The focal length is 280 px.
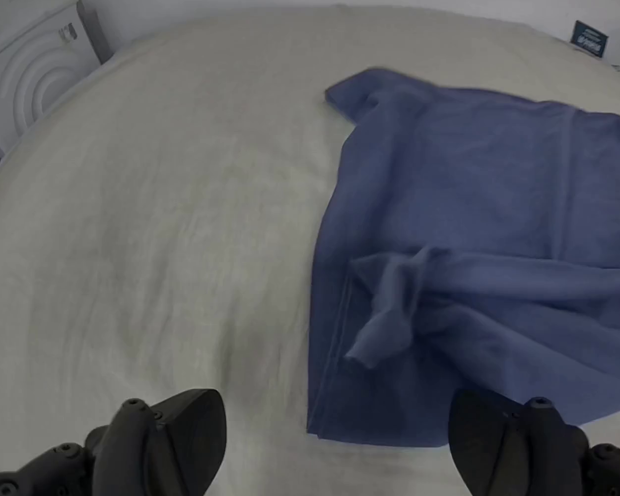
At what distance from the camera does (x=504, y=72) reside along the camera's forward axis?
29.5 cm

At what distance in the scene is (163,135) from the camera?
10.59 inches

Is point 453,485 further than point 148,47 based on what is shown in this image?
No

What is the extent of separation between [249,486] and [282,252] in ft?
0.44

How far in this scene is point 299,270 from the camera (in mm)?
165

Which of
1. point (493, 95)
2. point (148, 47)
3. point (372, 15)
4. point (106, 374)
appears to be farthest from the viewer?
point (148, 47)

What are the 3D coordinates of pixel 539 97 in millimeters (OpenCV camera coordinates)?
(301, -211, 257)

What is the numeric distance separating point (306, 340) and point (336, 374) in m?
0.03

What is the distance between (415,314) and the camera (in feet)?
0.45

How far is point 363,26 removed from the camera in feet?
1.39

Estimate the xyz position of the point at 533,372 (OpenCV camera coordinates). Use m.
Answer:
(0.119, 0.066, 0.108)

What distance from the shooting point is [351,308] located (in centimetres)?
14.4

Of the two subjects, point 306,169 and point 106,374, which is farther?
point 306,169

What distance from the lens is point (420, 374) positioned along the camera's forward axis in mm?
124

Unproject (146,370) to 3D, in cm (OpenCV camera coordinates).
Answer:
(-10.1, 7.2, 14.2)

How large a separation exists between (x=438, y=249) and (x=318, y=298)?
0.245 ft

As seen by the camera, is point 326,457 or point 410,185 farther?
point 410,185

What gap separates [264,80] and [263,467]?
367mm

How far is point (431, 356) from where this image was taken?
5.08 inches

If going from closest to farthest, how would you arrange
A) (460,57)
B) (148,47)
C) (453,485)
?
(453,485), (460,57), (148,47)

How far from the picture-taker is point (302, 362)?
136 mm

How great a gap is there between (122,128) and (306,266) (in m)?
0.33

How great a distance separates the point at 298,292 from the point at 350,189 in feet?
0.25
